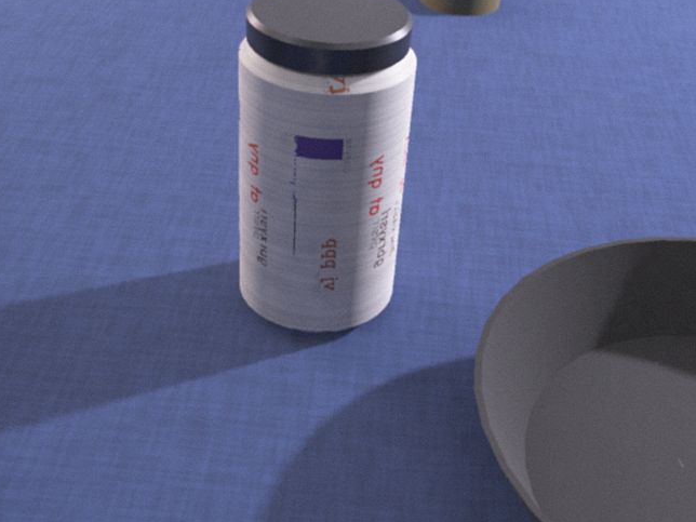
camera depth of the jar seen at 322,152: 43 cm
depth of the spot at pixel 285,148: 43 cm
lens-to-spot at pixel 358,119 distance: 42 cm
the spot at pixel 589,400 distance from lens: 46 cm
